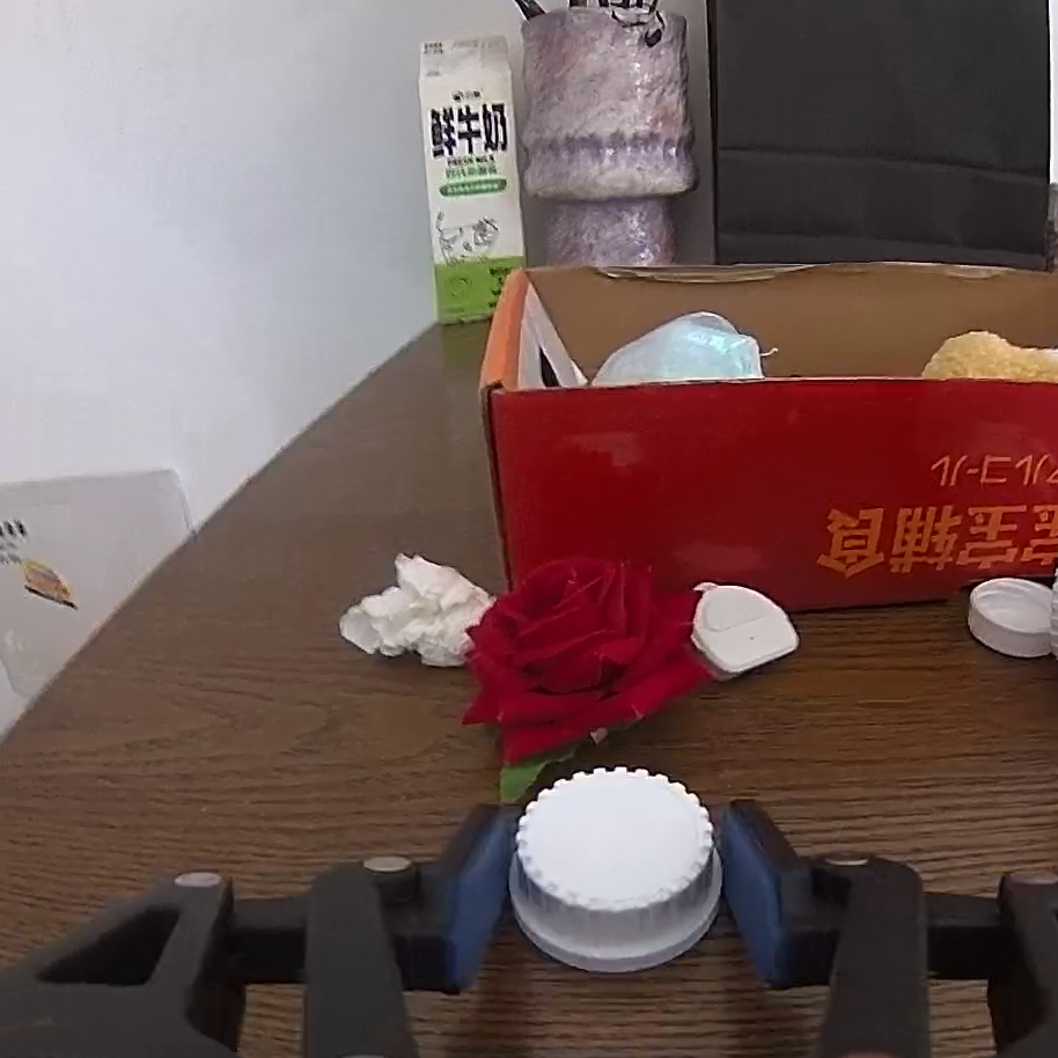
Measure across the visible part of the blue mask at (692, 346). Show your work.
Physical size: about 4.1 cm
Edge pixels: (613, 350), (757, 344)
Size in pixels = sqrt((757 - 613)^2 + (350 - 344)^2) = 144 px
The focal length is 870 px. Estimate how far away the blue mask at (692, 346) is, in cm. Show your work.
Distance = focal length * physical size / size in pixels = 870 * 4.1 / 144 = 24.8 cm
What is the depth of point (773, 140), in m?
0.55
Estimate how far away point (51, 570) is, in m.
0.93
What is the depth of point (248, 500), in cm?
35.1
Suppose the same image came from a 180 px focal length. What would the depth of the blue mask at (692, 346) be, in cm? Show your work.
Distance = focal length * physical size / size in pixels = 180 * 4.1 / 144 = 5.1 cm
